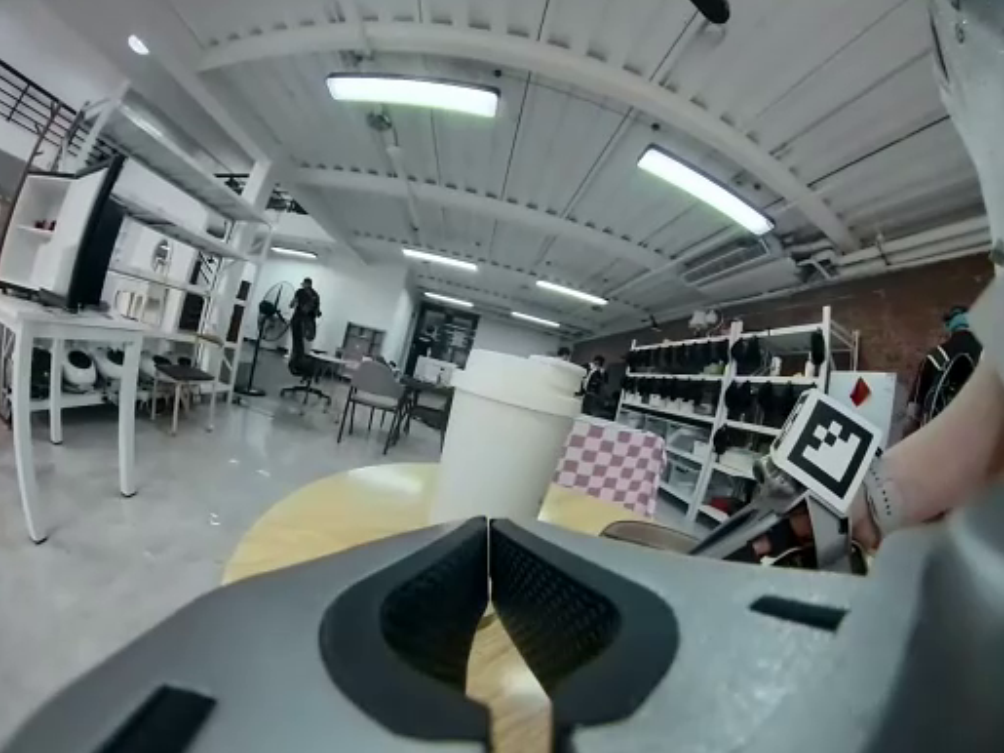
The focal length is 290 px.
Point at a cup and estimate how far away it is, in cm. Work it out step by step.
Pixel: (507, 437)
Opposite edges: (447, 431), (563, 449)
Apparent size = sqrt((563 - 447)^2 + (449 - 431)^2) = 117 px
True size ≈ 7.2 cm
Depth = focal length * true size / apparent size = 290 * 7.2 / 117 = 17.8 cm
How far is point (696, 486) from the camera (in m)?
2.362
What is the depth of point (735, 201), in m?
1.516
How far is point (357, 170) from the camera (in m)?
2.938
